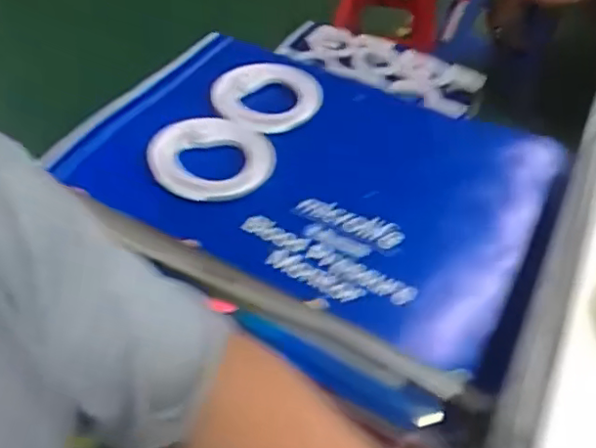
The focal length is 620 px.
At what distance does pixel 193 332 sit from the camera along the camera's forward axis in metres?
0.380

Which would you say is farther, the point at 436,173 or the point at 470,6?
the point at 470,6

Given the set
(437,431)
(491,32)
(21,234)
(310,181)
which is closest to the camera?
(21,234)

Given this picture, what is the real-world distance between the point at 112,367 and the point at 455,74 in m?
1.510

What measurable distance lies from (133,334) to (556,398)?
0.368 metres

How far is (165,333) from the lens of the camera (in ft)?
1.180

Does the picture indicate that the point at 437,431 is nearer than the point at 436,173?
Yes

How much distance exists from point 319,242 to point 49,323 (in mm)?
391

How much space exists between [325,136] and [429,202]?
160 millimetres

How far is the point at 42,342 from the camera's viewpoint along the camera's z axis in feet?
0.921

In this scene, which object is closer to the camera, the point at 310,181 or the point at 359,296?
the point at 359,296

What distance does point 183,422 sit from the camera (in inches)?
15.55

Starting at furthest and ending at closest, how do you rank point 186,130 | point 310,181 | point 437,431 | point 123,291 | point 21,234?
point 310,181 → point 186,130 → point 437,431 → point 123,291 → point 21,234

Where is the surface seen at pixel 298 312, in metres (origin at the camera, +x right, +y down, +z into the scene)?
(0.000, 0.090, 0.630)

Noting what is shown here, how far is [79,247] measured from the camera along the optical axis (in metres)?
0.302

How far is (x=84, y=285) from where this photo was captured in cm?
30.0

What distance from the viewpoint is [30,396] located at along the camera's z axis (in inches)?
11.33

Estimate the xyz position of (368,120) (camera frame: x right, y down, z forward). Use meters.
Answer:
(0.093, -0.135, 0.809)

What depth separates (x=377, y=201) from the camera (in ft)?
2.542

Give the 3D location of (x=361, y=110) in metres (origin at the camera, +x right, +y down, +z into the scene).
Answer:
(0.085, -0.151, 0.817)

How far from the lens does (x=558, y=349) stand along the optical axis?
0.544 metres

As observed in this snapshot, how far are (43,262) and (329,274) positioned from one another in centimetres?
38.5

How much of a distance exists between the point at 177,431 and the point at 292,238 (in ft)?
0.941
